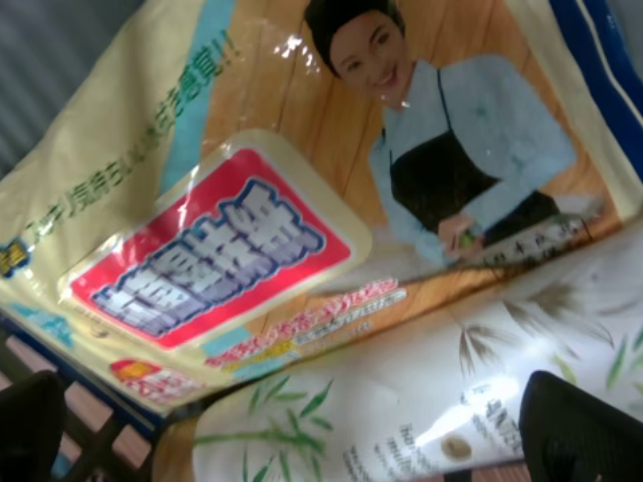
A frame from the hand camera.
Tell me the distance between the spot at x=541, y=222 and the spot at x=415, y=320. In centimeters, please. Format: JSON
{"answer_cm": 4.9}
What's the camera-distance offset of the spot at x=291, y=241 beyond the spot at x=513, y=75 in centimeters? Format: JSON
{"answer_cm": 2.2}
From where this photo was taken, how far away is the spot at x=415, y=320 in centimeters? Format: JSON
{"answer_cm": 14.6}
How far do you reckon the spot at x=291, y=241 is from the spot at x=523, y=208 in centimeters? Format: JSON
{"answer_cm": 6.1}
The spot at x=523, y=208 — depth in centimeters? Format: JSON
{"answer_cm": 11.7}
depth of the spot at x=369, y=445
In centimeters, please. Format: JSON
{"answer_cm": 14.6}
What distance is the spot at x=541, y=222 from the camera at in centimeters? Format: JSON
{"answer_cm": 12.2}
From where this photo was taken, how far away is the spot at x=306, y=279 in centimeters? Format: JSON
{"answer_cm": 13.0}
